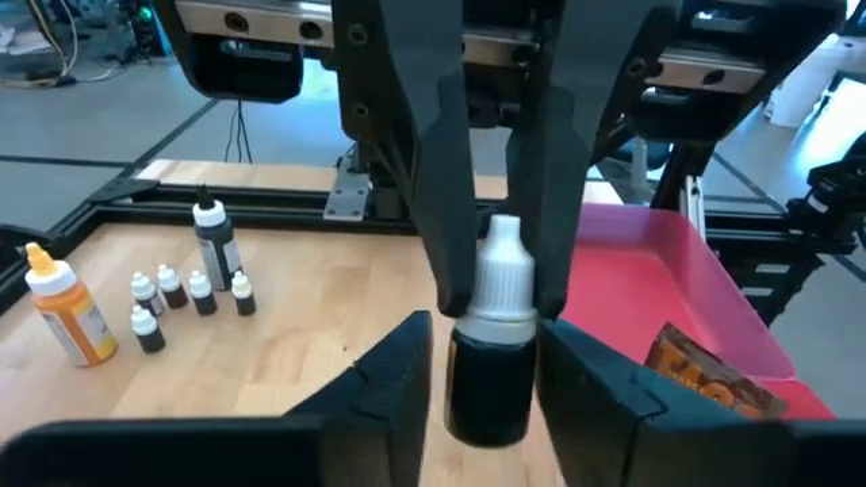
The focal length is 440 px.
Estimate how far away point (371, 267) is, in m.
0.51
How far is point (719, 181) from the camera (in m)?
2.66
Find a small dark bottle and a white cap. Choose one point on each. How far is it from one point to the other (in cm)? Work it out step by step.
Small dark bottle: at (199, 284), depth ≈ 41.8 cm
White cap: at (142, 319), depth ≈ 37.7 cm
Offset in the image plane ≈ 3.9 cm
Depth offset = 41.8 - 37.7 = 4.1 cm
Straight-line distance = sqrt(offset in the image plane^2 + depth offset^2) = sqrt(3.9^2 + 4.1^2) = 5.7 cm
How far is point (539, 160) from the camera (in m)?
0.10
